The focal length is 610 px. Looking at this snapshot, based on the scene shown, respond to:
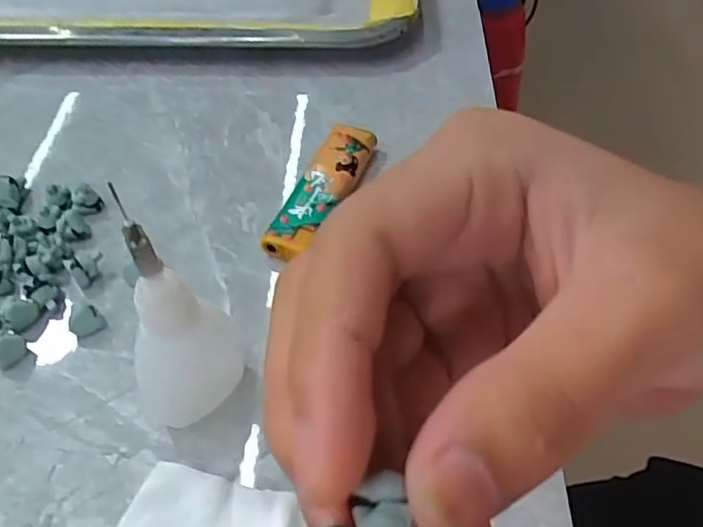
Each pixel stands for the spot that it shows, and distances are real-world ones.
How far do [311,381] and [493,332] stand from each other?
5.9cm

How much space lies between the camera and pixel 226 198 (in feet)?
0.89

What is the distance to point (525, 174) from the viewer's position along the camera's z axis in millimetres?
115

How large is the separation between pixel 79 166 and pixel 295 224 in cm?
11.1

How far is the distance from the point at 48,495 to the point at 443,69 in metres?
0.27

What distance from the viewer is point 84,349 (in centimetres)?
22.3

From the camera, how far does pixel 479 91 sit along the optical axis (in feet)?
1.05

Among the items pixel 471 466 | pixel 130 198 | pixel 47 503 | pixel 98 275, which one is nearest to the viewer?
pixel 471 466

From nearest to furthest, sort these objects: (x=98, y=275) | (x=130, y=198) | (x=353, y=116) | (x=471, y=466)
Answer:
(x=471, y=466)
(x=98, y=275)
(x=130, y=198)
(x=353, y=116)

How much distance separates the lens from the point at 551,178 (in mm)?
115

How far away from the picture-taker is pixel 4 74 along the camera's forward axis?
1.051ft

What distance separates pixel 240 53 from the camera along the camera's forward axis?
0.33 metres

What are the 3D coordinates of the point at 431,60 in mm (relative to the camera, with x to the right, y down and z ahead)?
(44, -112, 335)

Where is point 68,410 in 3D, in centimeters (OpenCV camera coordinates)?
(-9.7, 5.0, 20.8)

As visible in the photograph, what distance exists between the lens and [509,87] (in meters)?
0.97

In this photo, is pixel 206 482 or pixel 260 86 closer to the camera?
pixel 206 482

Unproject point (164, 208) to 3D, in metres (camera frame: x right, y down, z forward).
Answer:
(-0.082, -0.024, 0.267)

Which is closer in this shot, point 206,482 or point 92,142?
point 206,482

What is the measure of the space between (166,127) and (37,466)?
0.552 feet

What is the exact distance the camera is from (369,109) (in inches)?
12.23

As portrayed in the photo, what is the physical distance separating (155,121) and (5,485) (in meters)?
0.18

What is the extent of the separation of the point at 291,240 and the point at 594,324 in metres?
0.16
